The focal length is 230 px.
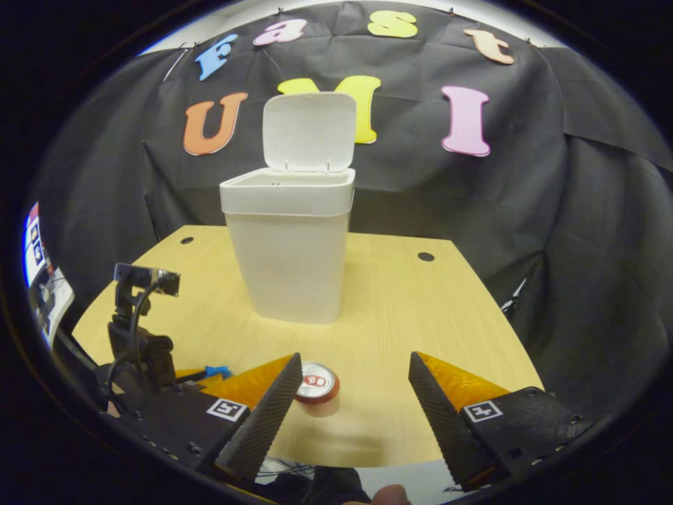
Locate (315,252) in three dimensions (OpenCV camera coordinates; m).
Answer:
(-0.032, 0.000, 0.335)

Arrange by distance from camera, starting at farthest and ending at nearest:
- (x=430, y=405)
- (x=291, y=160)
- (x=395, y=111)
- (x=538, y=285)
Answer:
1. (x=538, y=285)
2. (x=395, y=111)
3. (x=291, y=160)
4. (x=430, y=405)

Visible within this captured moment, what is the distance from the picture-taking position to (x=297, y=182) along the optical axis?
1.453ft

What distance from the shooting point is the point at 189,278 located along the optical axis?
521 mm

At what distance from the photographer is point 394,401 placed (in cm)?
26.3

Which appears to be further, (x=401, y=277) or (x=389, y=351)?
(x=401, y=277)

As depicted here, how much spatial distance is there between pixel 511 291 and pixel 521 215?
0.405 meters

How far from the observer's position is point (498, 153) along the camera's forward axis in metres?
0.520

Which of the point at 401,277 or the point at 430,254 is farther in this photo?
the point at 430,254

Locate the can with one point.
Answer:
(317, 383)

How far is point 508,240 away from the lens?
65.2 centimetres

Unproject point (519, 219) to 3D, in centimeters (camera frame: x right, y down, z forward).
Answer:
(65.3, -14.4, 59.9)

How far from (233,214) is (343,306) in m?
0.305

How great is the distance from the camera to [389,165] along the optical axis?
25.55 inches

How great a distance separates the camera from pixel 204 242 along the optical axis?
2.325 feet

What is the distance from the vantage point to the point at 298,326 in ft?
1.362

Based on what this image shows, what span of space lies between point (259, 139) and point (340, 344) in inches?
29.92

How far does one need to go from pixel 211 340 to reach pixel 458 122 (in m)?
0.917
